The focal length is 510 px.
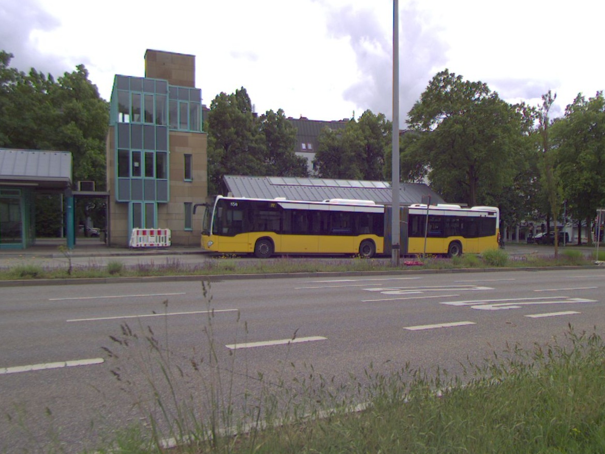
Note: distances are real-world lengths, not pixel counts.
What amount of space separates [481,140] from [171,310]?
37.3m

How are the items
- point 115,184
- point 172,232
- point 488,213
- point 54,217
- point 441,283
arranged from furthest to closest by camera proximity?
point 54,217, point 488,213, point 172,232, point 115,184, point 441,283

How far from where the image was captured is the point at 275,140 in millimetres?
57901

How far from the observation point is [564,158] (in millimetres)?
51738

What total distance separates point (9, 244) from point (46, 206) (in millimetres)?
19837

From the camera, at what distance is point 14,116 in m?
41.1

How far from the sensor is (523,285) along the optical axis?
47.7ft

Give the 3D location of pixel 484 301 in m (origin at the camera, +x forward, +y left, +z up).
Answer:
(10.94, -3.97, -1.57)

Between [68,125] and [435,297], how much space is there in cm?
3949

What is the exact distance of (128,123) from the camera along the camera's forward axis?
27.3 metres

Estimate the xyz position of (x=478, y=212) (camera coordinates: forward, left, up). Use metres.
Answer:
(30.63, -10.71, 0.84)

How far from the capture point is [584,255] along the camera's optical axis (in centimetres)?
2597

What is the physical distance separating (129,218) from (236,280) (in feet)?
47.9

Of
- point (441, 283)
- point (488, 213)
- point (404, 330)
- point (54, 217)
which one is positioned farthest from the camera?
point (54, 217)

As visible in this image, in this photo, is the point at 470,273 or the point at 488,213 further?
the point at 488,213

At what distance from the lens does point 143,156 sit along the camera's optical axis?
31.2 meters

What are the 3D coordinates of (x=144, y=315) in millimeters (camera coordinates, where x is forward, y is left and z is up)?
(8873, 2728, -1466)

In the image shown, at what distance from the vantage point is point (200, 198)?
96.8 feet

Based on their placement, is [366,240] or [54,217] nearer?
[366,240]

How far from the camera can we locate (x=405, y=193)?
121 feet

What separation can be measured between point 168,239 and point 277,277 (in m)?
14.3

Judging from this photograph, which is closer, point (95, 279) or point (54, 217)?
point (95, 279)

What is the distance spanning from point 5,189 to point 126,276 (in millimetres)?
18444
